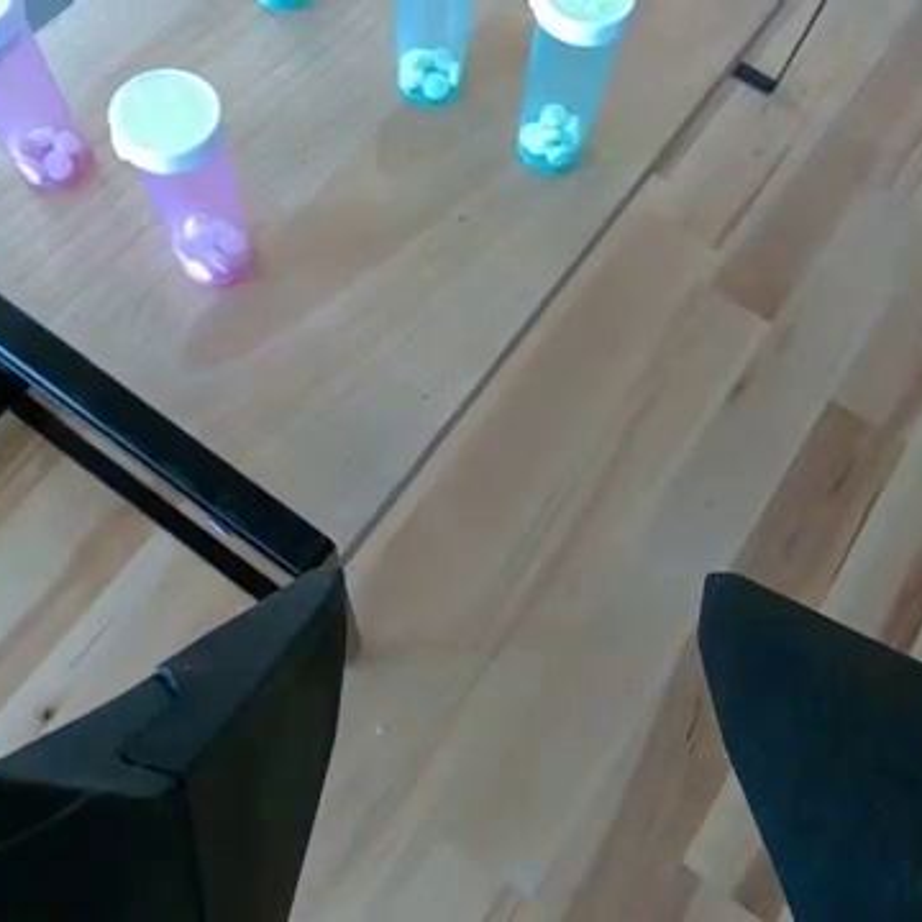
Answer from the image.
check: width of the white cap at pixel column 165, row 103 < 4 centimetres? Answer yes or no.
yes
